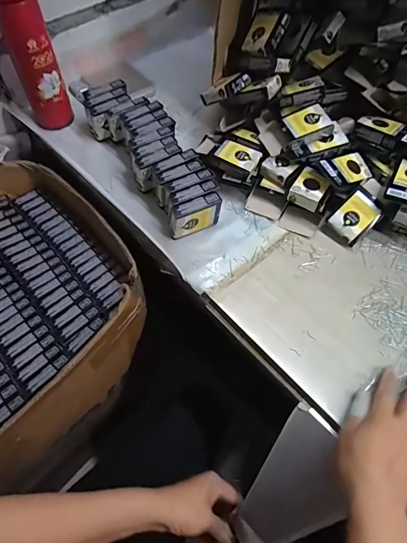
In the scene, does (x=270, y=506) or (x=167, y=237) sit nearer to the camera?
(x=270, y=506)

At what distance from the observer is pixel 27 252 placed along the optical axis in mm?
618

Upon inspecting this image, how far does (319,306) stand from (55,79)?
0.54m

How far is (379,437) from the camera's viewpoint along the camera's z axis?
368 mm

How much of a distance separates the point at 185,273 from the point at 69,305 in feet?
0.64

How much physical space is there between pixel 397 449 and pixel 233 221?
35.2 cm

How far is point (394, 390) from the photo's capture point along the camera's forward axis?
16.36 inches

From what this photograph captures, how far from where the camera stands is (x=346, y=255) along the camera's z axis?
0.54 metres

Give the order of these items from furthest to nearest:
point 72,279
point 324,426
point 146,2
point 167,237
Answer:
1. point 146,2
2. point 72,279
3. point 167,237
4. point 324,426

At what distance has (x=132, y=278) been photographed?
54.7cm

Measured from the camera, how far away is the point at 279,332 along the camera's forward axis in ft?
1.56

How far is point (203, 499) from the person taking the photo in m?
0.45

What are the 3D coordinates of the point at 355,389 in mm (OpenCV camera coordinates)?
(176, 137, 434)

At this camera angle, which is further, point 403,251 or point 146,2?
point 146,2

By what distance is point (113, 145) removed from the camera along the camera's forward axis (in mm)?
651

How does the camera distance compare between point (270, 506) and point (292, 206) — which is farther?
point (292, 206)

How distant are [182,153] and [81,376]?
0.35 m

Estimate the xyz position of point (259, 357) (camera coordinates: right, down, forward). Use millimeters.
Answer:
(70, 108, 471)

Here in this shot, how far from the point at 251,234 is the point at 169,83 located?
1.314ft

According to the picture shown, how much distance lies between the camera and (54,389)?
0.46 m

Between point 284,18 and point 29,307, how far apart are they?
0.59 metres

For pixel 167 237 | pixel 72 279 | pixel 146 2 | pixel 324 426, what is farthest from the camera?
pixel 146 2

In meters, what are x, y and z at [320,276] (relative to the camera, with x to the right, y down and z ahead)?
(0.162, 0.008, 0.518)
